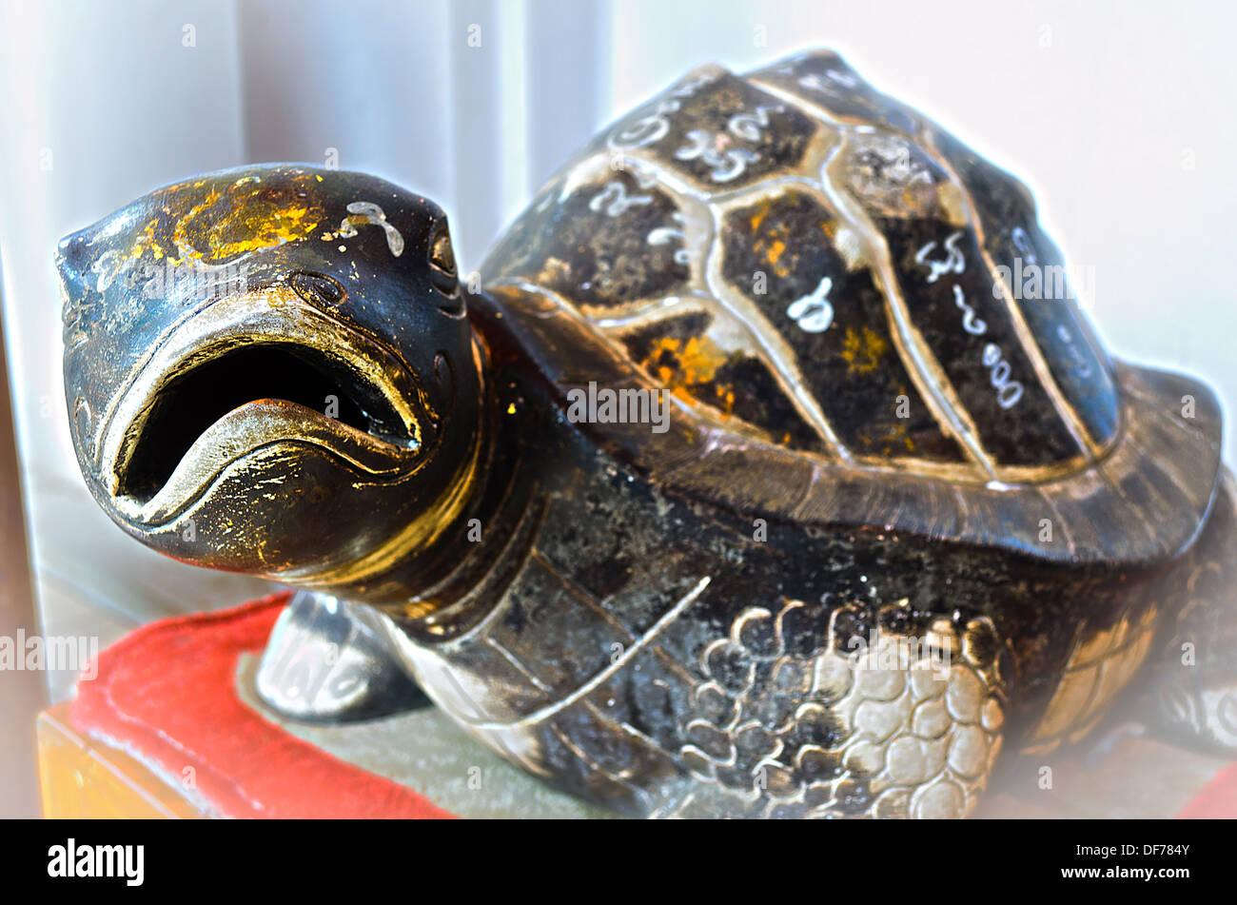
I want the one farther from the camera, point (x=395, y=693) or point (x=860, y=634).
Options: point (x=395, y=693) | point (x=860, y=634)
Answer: point (x=395, y=693)
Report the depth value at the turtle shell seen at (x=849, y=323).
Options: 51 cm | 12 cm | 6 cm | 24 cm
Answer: 51 cm
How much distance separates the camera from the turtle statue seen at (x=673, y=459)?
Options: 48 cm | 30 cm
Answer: 48 cm
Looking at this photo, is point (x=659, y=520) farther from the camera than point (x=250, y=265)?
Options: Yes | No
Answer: Yes
